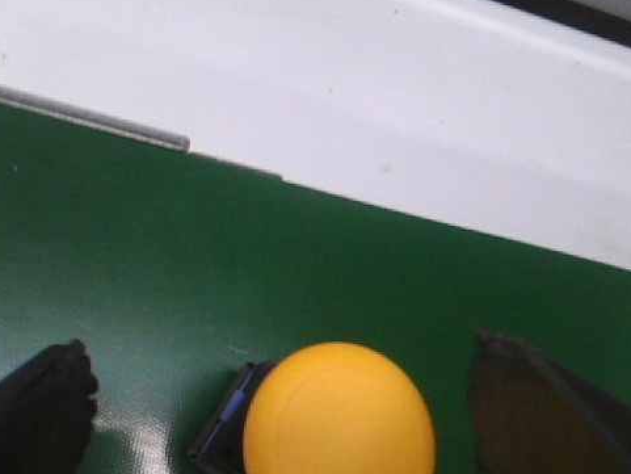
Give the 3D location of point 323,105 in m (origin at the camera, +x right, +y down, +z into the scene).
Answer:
(0.004, -0.063, 0.308)

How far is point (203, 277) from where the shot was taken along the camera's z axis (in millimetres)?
199

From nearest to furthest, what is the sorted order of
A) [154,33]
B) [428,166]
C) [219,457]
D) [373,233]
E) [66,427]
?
1. [66,427]
2. [219,457]
3. [373,233]
4. [154,33]
5. [428,166]

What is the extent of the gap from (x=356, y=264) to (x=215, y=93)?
122 millimetres

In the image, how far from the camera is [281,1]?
12.57 inches

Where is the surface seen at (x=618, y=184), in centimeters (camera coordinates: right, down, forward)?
(15.8, -2.7, 34.7)

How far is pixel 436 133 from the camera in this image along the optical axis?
32.3 cm

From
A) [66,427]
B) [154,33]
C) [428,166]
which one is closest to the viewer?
[66,427]

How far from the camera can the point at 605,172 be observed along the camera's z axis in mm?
347

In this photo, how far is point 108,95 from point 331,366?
0.193m

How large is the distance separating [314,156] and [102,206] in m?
0.124

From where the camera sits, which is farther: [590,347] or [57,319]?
[590,347]

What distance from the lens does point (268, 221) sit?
8.27 inches

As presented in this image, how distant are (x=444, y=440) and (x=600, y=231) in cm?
17.3

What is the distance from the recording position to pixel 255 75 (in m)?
0.302

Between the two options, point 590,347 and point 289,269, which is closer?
point 289,269

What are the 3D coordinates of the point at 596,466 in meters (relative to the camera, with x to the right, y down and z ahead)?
(0.034, 0.028, 0.080)

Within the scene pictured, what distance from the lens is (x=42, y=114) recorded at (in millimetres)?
196

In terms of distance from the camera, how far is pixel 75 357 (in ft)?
0.339

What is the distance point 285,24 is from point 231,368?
0.621 ft

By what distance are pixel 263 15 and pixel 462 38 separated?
109mm

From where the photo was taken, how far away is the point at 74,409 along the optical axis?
0.333ft

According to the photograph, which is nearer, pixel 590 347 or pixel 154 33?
pixel 590 347
